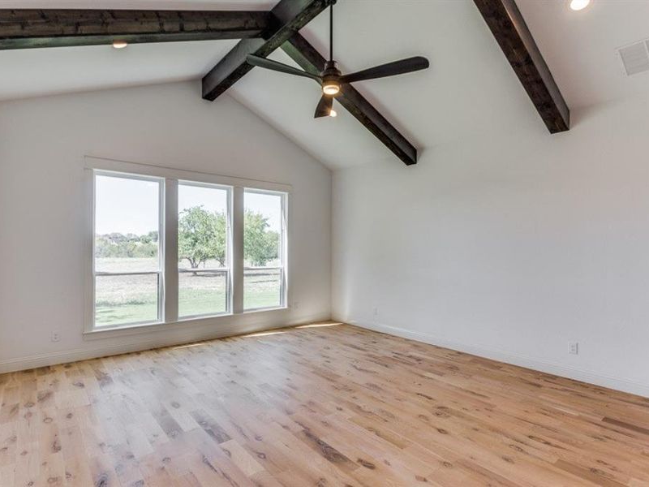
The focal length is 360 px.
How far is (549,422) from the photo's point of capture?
289 cm

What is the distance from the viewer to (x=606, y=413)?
307cm

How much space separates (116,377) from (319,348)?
2.39 metres

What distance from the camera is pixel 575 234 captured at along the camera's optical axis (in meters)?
3.88

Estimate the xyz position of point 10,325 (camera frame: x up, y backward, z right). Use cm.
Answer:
(-88, -372, -339)

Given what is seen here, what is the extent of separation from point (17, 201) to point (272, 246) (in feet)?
11.1

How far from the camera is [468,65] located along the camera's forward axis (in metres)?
3.75

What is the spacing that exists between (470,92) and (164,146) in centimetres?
391

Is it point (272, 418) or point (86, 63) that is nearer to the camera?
point (272, 418)

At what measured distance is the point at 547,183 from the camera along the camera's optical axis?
161 inches

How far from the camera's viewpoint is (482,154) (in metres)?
4.64

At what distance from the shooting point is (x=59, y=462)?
7.22 ft

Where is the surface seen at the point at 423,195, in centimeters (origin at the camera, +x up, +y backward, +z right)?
(71, -529, 145)

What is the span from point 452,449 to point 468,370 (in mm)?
1761

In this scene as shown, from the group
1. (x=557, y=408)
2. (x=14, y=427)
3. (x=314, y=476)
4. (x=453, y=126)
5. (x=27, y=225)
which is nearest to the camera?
(x=314, y=476)

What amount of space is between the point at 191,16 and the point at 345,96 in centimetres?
194

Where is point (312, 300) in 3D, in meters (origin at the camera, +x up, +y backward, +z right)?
(-1.03, -6.45, -0.22)

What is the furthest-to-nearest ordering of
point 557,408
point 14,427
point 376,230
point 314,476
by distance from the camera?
1. point 376,230
2. point 557,408
3. point 14,427
4. point 314,476

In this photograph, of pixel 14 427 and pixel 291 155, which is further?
pixel 291 155

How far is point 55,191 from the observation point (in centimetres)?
399

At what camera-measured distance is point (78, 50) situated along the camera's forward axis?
10.6 ft

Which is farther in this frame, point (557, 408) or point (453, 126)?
point (453, 126)

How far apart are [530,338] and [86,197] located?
18.0ft
